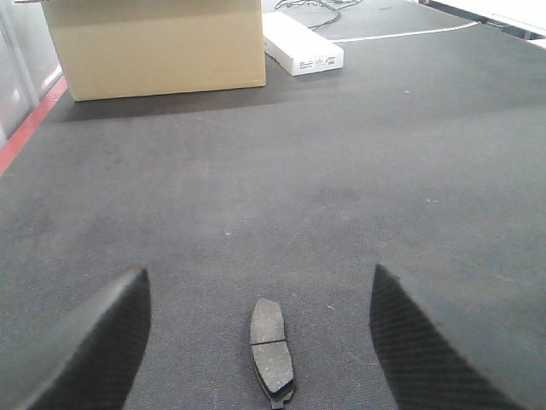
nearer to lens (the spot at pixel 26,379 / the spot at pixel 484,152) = spot at pixel 26,379
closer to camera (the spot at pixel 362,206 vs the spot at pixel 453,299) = spot at pixel 453,299
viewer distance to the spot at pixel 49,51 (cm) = 112.0
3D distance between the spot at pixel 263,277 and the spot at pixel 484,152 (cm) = 43.1
